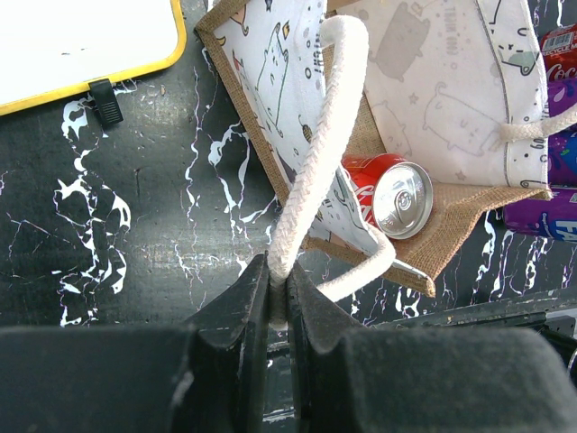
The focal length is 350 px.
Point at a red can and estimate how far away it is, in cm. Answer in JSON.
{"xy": [393, 187], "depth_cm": 23.7}
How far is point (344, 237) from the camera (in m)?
0.22
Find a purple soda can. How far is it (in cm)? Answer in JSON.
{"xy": [544, 218], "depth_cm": 41.9}
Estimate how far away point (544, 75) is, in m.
0.23
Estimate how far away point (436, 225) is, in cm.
23.3
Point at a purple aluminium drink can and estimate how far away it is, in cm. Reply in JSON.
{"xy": [563, 142], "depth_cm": 40.8}
